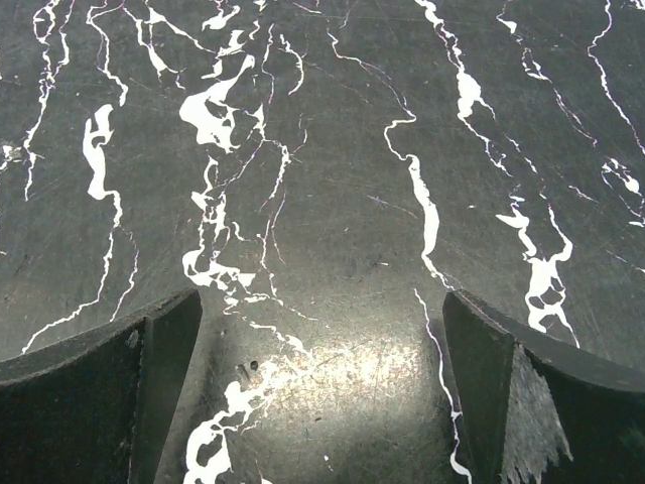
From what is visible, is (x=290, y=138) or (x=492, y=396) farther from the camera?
(x=290, y=138)

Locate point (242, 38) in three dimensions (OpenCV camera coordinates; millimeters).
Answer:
(-42, -106, 231)

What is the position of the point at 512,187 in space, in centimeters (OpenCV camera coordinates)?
(8.4, -2.4, 19.0)

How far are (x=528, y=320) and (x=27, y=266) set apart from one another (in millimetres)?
205

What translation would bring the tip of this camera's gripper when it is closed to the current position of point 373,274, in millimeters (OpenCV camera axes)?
(22, -6, 27)

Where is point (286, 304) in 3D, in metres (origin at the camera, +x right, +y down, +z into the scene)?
(-0.014, 0.025, 0.174)

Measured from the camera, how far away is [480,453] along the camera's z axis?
11.2 cm

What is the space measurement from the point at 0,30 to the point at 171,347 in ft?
0.735

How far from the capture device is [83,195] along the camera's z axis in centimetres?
19.8

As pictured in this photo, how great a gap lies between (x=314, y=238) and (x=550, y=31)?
17.0 cm

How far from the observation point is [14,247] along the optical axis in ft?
0.621

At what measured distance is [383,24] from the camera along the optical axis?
23.1cm

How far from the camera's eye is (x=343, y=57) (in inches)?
8.78

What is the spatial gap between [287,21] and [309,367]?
180 millimetres

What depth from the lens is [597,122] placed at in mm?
201

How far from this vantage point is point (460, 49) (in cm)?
22.2

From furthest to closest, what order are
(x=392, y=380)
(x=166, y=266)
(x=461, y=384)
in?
(x=166, y=266), (x=392, y=380), (x=461, y=384)

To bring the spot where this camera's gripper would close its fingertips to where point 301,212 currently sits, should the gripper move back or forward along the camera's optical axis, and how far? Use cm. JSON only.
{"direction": "forward", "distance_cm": 4.0}

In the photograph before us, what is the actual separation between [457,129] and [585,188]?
62mm

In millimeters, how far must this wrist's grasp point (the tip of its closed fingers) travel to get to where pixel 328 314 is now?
24

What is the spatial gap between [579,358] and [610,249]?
11.9 centimetres

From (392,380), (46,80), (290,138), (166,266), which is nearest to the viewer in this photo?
(392,380)

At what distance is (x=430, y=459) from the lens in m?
0.149

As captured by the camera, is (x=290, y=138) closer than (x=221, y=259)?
No

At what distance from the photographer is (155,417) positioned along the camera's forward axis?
0.375ft

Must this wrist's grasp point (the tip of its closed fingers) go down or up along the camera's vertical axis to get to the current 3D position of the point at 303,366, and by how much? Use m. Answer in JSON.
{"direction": "down", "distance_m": 0.028}
